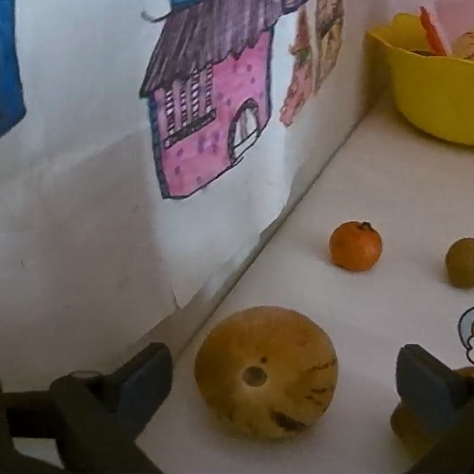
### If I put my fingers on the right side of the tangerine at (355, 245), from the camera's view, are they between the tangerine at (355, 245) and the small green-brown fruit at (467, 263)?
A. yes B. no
A

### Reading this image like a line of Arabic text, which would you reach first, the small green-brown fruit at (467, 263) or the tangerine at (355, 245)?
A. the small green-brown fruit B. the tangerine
A

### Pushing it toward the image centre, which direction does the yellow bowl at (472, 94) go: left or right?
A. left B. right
A

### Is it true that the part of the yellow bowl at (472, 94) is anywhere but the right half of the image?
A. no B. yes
A

